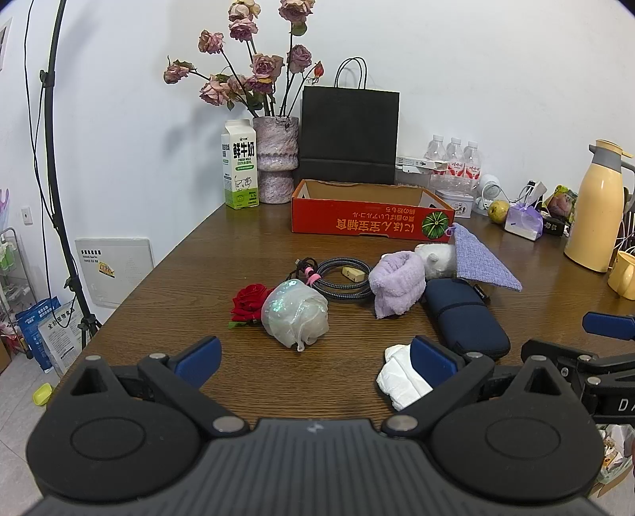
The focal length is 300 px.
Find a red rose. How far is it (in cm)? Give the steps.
Location: (250, 300)
Opposite edges: (241, 321), (257, 284)
Size in pixels = √((257 − 241)² + (321 − 284)²) = 40 px
Actual size ≈ 4.4 cm
Depth = focal length × actual size / size in pixels = 300 × 4.4 / 40 = 33.0 cm
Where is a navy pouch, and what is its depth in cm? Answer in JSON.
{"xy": [468, 326], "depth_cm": 27.2}
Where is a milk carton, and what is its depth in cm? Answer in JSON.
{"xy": [239, 135], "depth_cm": 66.3}
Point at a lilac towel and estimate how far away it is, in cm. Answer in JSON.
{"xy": [397, 280], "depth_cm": 31.0}
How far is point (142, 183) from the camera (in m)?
0.866
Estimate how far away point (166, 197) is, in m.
0.892
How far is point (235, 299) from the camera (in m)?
0.314
